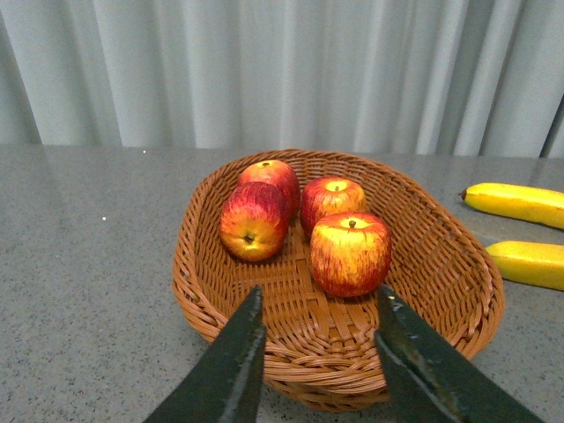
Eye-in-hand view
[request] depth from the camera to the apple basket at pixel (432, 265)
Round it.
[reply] about 12 in
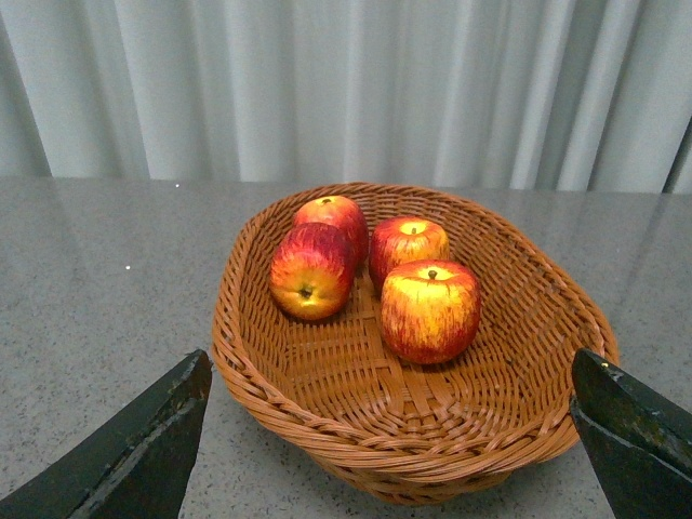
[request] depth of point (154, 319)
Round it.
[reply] about 14 in
